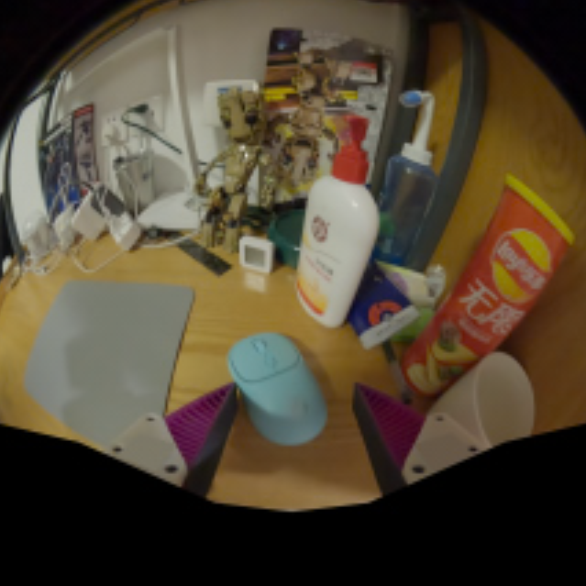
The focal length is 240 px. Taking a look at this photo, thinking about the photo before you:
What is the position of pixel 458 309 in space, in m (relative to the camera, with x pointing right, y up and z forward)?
(0.121, -0.012, 0.146)

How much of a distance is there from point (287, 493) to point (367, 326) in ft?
0.585

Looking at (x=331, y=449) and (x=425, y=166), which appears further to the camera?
(x=425, y=166)

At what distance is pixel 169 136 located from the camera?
13.72 inches

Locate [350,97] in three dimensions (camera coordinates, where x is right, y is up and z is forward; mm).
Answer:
(86, 291, 260)

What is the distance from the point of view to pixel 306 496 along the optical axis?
5.36 inches

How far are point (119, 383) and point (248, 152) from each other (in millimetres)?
330

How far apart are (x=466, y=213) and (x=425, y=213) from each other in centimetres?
5.9

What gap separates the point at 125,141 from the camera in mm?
329

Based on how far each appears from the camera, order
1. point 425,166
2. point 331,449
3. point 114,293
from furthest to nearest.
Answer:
point 114,293, point 425,166, point 331,449

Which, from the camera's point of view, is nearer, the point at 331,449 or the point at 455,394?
the point at 455,394

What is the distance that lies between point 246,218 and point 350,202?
0.854ft

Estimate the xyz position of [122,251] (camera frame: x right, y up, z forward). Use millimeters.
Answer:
(-281, 68, 319)

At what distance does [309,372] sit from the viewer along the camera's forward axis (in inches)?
7.86

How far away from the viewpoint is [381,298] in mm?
255

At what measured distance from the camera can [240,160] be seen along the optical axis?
0.299 metres

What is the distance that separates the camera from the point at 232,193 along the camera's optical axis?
1.021ft

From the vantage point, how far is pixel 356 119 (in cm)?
12.9

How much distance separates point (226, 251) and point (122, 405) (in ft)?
0.810

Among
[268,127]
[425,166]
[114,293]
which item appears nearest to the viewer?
[425,166]

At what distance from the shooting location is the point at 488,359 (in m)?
0.134

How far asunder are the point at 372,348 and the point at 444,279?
139 millimetres

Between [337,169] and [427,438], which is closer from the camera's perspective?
[427,438]
